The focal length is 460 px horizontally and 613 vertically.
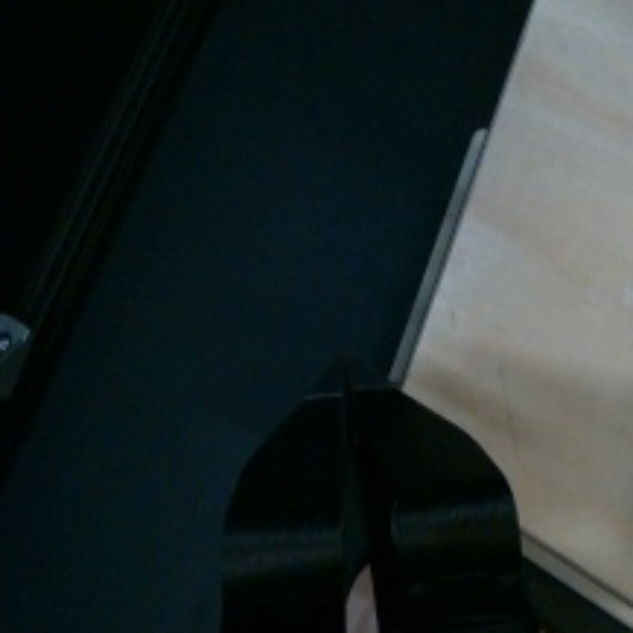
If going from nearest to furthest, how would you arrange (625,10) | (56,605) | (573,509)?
(573,509)
(625,10)
(56,605)

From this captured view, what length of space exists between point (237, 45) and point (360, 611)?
0.836 ft

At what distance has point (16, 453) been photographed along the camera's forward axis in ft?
0.80

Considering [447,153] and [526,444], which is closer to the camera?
[526,444]

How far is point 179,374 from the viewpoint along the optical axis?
25.0 centimetres

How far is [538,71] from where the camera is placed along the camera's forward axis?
0.16 m

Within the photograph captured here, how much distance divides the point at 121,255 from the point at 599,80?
0.24m

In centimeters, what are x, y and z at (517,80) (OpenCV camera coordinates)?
(7.2, -6.3, 15.8)

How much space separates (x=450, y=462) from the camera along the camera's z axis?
0.278 ft

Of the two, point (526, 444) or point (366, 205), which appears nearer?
point (526, 444)

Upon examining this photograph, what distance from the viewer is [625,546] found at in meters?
0.13

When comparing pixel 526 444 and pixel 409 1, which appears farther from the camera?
pixel 409 1

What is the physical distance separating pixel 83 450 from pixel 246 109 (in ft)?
0.57

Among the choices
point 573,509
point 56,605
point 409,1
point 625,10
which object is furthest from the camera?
point 409,1

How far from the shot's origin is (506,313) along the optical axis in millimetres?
142

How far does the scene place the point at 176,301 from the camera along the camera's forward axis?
257mm

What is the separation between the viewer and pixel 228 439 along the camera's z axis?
0.795 feet

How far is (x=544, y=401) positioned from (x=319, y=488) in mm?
89

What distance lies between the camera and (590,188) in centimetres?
14.9

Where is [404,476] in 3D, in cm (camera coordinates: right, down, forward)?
(1.6, 2.2, 8.3)

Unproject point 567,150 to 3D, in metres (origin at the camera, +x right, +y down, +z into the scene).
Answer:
(0.086, -0.043, 0.152)

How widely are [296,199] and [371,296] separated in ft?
0.20

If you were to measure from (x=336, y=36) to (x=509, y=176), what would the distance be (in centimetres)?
17.7
